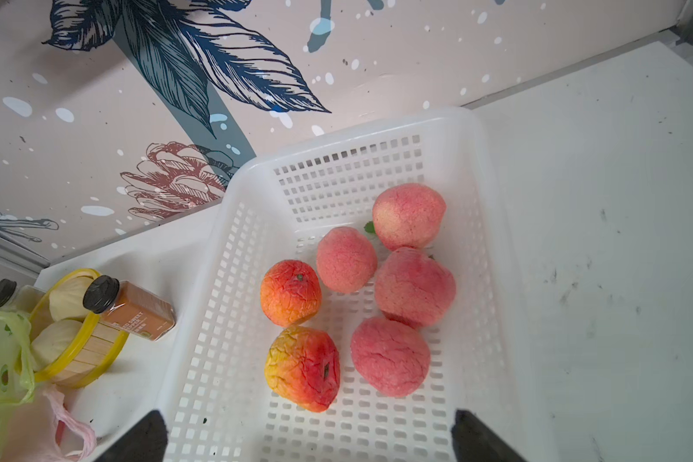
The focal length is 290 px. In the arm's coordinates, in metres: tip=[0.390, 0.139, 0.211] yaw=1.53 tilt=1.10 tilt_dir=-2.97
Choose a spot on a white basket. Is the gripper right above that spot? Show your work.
White basket: at (259, 461)
Spot straight below the gripper: (396, 455)
Offset right in the image ≈ -0.132 m
Offset up in the image ≈ -0.003 m
Image right, in the arm's axes = (cos(yaw), sin(yaw)) = (cos(1.53), sin(1.53)) = (0.041, 0.999)
Image up, in the arm's axes = (-sin(yaw), cos(yaw)) = (-0.999, 0.041)
Move = offset right × image right + offset up × image up = -0.132 × (0.041, 0.999) + (-0.003) × (-0.999, 0.041) = (-0.002, -0.132) m
New position = tip + move = (0.390, 0.139) + (-0.002, -0.132) = (0.388, 0.007) m
Distance to move = √((-0.002)² + (-0.132)²) = 0.132 m
Lined up (within 0.02 m)? 0.132 ≥ 0.02, so no
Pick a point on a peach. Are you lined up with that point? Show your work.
Peach: at (303, 357)
Spot straight below the gripper: (396, 455)
Offset right in the image ≈ -0.059 m
Offset up in the image ≈ 0.064 m
Image right, in the arm's axes = (cos(yaw), sin(yaw)) = (cos(1.53), sin(1.53)) = (0.041, 0.999)
Image up, in the arm's axes = (-sin(yaw), cos(yaw)) = (-0.999, 0.041)
Move = offset right × image right + offset up × image up = -0.059 × (0.041, 0.999) + 0.064 × (-0.999, 0.041) = (-0.066, -0.056) m
New position = tip + move = (0.390, 0.139) + (-0.066, -0.056) = (0.324, 0.083) m
Distance to move = √((-0.066)² + (-0.056)²) = 0.087 m
Lined up (within 0.02 m)? 0.087 ≥ 0.02, so no
